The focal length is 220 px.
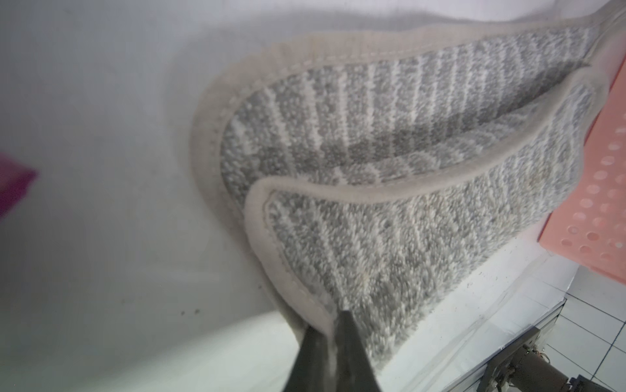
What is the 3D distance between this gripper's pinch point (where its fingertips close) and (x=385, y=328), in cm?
3.2

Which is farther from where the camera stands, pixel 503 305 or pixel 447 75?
pixel 503 305

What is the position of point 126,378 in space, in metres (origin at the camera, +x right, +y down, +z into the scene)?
(-0.069, 0.061, 0.078)

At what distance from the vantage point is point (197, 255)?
76 mm

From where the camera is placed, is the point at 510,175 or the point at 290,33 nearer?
the point at 290,33

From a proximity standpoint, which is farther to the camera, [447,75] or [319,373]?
[447,75]

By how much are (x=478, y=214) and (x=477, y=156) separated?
3.3 cm

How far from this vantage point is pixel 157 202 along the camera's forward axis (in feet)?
0.21

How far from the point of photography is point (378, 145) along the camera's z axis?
84 millimetres

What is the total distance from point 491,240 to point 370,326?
0.282ft

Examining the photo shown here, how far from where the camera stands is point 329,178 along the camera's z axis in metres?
0.08

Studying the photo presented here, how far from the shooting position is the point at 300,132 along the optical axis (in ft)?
0.23

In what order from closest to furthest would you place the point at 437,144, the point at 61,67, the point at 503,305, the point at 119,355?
the point at 61,67 → the point at 119,355 → the point at 437,144 → the point at 503,305

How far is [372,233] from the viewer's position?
9.0cm

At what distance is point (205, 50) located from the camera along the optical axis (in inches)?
2.22

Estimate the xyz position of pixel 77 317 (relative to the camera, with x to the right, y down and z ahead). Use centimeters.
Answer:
(-7.1, 3.4, 6.4)

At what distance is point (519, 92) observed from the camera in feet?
0.38

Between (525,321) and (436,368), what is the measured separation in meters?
0.28

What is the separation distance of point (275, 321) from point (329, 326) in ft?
0.13

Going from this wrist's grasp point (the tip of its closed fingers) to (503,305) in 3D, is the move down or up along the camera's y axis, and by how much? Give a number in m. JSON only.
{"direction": "down", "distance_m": 0.085}

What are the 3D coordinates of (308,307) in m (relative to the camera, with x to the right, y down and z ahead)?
(-0.003, 0.037, 0.078)

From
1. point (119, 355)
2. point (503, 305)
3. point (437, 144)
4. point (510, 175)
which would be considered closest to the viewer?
point (119, 355)

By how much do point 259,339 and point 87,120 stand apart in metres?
0.10

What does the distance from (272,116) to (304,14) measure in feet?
0.10

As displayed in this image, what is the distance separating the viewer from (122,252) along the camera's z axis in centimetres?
6.4

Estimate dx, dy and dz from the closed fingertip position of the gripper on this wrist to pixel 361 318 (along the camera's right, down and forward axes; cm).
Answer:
(1.9, 0.0, 0.1)

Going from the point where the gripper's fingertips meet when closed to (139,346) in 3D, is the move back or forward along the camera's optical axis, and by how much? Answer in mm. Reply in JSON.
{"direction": "back", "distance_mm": 19}
